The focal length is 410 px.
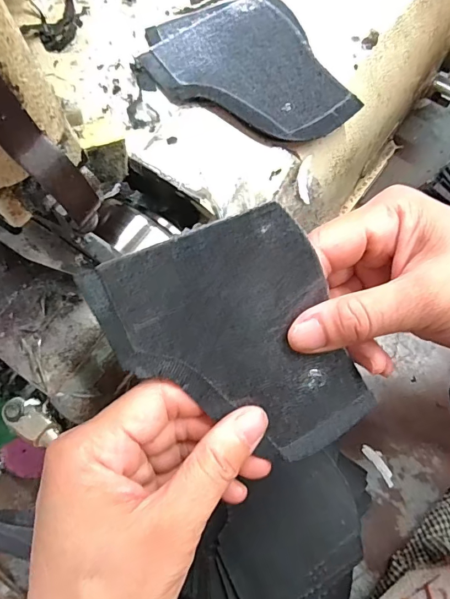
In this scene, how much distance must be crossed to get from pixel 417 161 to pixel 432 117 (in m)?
0.054

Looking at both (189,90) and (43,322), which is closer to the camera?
(43,322)

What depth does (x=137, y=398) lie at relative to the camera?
16.7 cm

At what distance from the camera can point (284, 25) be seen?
26.0 centimetres

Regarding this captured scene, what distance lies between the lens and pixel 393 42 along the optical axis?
0.896 ft

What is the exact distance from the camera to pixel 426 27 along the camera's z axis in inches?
11.42

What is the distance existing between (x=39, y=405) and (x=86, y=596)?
102 millimetres

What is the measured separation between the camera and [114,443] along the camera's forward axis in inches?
6.17

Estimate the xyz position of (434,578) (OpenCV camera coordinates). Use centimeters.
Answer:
(12.5, 16.7, 24.3)

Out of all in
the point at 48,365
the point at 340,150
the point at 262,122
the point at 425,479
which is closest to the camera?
the point at 48,365

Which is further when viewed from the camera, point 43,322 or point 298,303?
point 43,322

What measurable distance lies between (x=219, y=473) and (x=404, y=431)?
22.8 centimetres

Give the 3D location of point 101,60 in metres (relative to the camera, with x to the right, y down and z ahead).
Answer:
(-0.078, -0.153, 0.264)

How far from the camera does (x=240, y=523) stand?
26.2 cm

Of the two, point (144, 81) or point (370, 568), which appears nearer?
point (144, 81)

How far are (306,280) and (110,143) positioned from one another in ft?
0.393

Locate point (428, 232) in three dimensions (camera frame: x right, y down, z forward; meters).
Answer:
(0.084, -0.028, 0.168)

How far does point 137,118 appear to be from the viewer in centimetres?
24.6

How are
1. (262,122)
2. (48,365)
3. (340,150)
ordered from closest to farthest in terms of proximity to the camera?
(48,365) < (262,122) < (340,150)

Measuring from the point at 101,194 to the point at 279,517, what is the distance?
22.7 centimetres

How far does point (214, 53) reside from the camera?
0.255 meters

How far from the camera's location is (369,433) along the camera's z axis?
0.326 m
